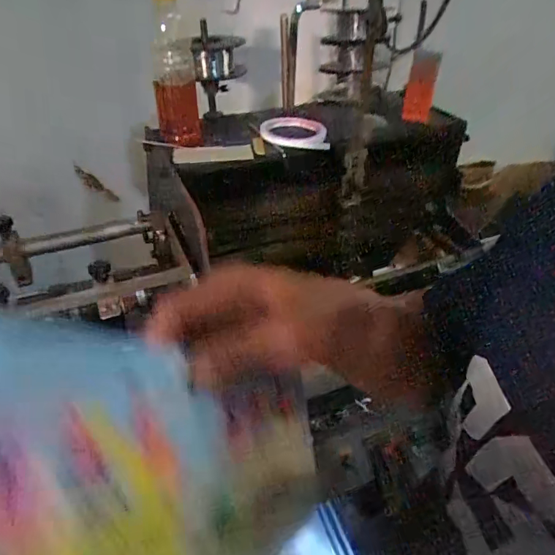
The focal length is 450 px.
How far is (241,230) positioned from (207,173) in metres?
0.116

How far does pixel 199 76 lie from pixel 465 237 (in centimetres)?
55.9

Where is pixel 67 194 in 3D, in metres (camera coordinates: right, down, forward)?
(-0.496, -0.196, 1.063)

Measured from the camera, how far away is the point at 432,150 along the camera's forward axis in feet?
2.436

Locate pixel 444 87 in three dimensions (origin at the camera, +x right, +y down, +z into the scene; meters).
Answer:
(0.267, -0.304, 0.717)

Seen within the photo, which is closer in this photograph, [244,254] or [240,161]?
[240,161]

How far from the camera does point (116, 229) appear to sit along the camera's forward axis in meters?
0.623

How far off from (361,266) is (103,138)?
0.586m

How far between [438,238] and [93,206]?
2.675ft

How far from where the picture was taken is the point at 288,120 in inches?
27.57

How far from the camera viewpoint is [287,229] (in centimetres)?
72.3

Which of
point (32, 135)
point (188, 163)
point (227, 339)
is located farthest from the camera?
point (32, 135)

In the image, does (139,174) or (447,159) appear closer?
(447,159)

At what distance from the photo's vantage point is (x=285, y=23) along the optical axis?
769 mm

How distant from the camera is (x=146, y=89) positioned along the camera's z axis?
75.5cm

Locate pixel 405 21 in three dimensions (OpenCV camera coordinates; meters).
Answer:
(0.302, -0.603, 1.056)

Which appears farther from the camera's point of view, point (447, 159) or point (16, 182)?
point (16, 182)

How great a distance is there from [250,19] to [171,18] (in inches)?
12.09

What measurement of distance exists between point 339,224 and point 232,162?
8.81 inches

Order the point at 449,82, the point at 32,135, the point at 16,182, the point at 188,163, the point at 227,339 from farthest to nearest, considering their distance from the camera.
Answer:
the point at 16,182
the point at 32,135
the point at 449,82
the point at 188,163
the point at 227,339

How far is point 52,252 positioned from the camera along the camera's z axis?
0.598 m

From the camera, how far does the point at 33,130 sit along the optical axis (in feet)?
2.831

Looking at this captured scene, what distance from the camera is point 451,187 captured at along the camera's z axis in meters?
0.802
